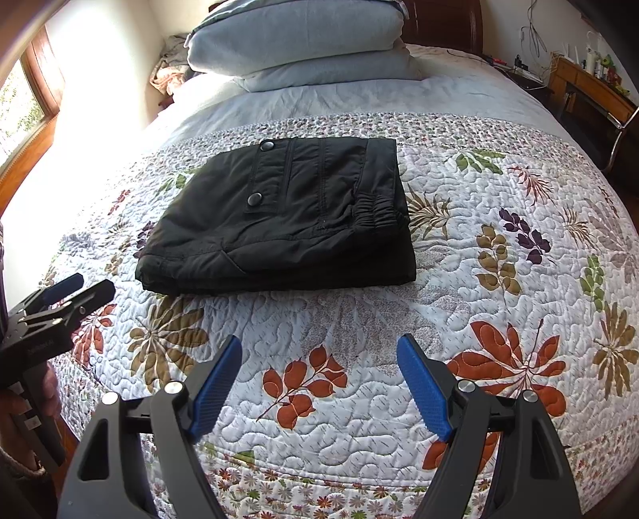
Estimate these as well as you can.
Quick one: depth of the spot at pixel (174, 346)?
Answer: 25 centimetres or so.
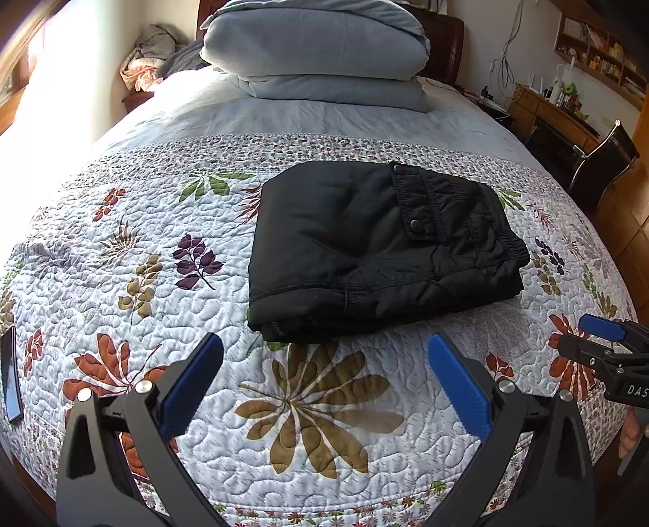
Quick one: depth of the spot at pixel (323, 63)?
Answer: 54 centimetres or so.
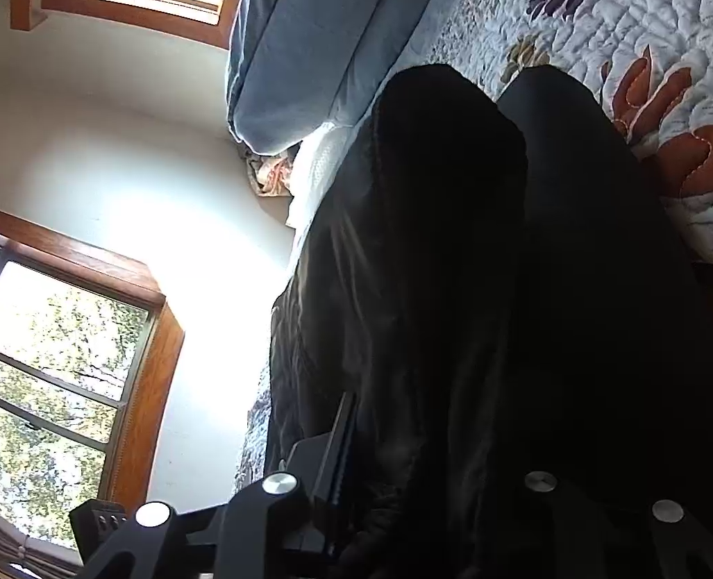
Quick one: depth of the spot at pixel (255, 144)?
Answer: 105 centimetres or so.
